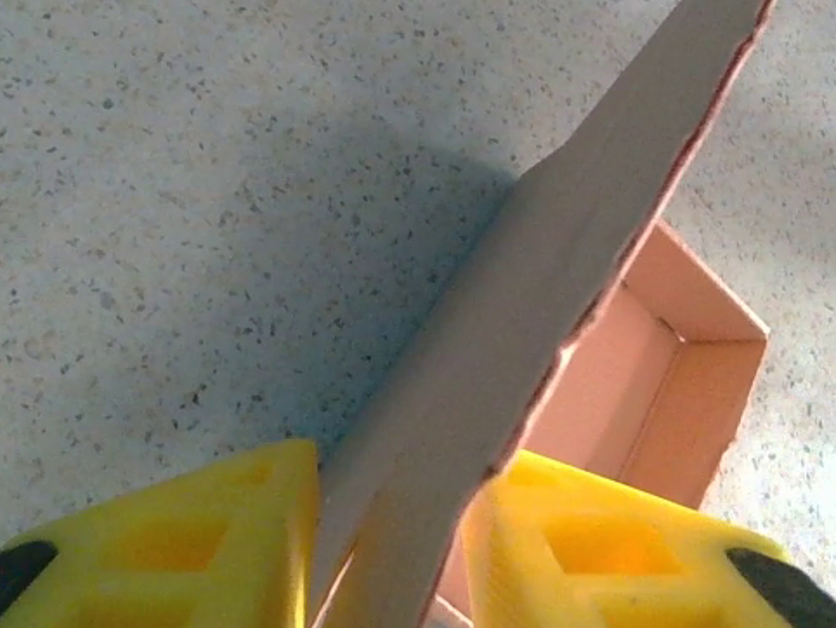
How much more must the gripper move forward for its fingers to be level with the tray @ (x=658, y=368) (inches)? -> Looks like 6.1 in.
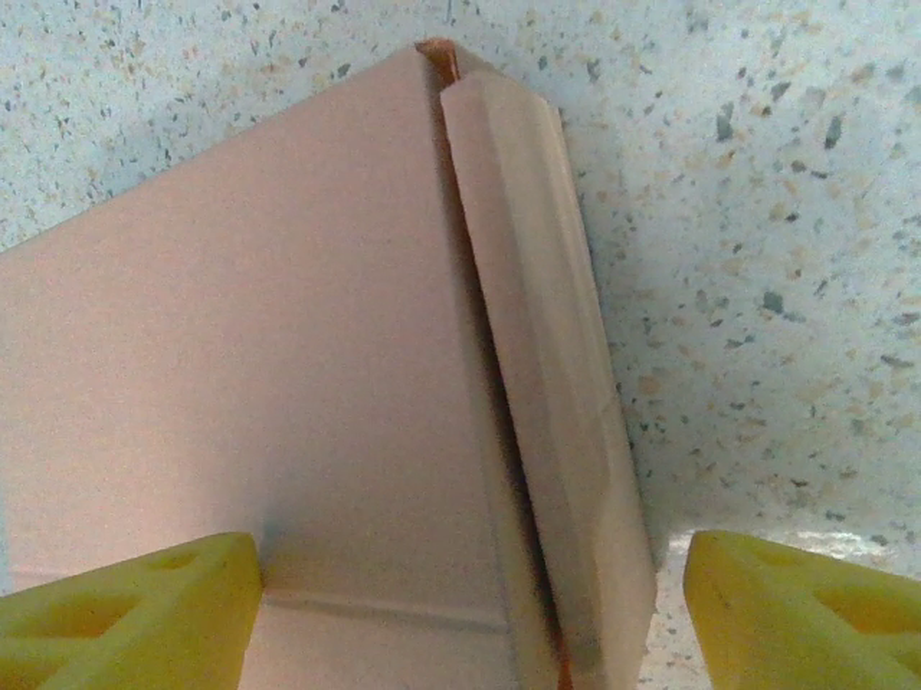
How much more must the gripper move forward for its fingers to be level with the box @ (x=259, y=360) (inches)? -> Looks like 0.4 in.
